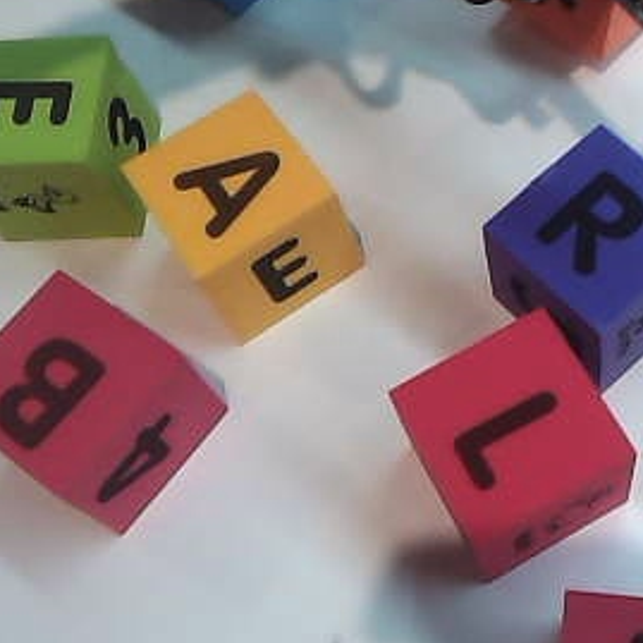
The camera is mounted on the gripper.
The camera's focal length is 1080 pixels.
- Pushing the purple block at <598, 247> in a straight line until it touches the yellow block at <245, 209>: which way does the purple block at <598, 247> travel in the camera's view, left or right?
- left
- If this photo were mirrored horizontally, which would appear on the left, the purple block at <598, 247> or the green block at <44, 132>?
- the purple block
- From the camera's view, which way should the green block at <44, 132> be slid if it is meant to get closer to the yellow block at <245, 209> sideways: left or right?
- right
